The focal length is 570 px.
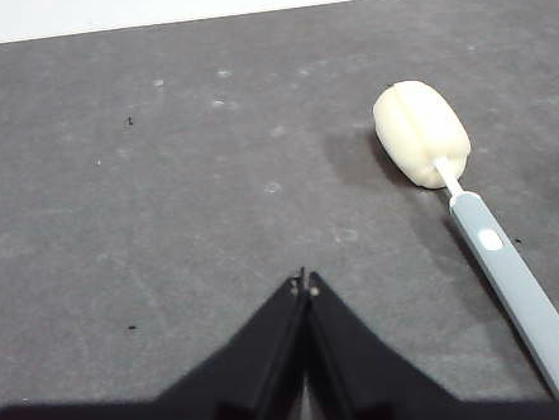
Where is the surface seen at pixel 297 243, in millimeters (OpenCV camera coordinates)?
(11, 20, 340)

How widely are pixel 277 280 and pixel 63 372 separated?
112 mm

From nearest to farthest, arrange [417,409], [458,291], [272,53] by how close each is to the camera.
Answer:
1. [417,409]
2. [458,291]
3. [272,53]

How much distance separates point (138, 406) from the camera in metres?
0.059

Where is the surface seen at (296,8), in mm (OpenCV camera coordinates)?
(22, -265, 740)

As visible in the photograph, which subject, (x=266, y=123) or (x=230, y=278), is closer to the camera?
(x=230, y=278)

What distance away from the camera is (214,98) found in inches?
20.63

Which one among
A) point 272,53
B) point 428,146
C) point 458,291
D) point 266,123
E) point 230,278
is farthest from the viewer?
point 272,53

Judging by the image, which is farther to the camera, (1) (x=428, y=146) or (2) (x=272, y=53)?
(2) (x=272, y=53)

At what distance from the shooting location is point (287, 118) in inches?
19.00

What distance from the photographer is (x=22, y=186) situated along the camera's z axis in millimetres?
415

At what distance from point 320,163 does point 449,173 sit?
9.8cm

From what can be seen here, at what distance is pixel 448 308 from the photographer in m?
0.290

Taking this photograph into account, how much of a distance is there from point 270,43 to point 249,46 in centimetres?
2.3

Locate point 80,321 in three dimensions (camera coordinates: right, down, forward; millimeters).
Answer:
(-101, 57, 301)

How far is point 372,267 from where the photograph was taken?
1.045 ft

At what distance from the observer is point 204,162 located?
427mm

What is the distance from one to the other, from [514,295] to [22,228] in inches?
11.54

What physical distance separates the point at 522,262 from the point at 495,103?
0.779ft

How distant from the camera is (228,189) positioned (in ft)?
1.296

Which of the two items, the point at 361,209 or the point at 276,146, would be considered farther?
the point at 276,146

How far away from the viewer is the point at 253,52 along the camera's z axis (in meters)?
0.616

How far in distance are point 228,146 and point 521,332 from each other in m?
0.260
